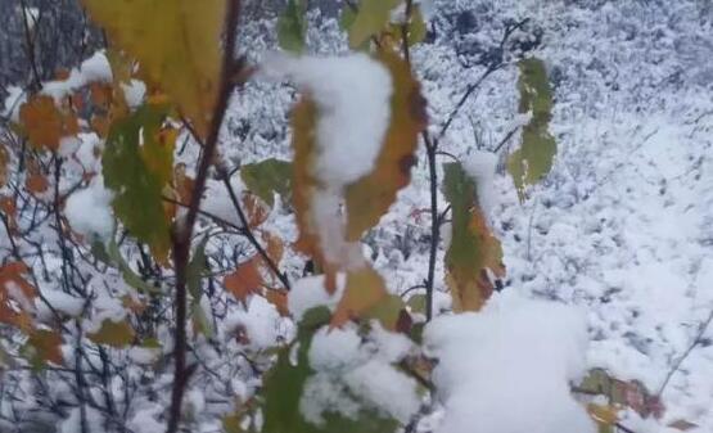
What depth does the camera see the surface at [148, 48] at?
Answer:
36.7 cm
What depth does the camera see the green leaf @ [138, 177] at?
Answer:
46.2 cm
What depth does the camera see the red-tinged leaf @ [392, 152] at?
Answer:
36.7 cm
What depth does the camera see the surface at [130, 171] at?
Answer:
46.2 cm
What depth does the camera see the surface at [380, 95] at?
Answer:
37.4 cm
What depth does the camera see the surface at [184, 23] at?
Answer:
36.5 cm
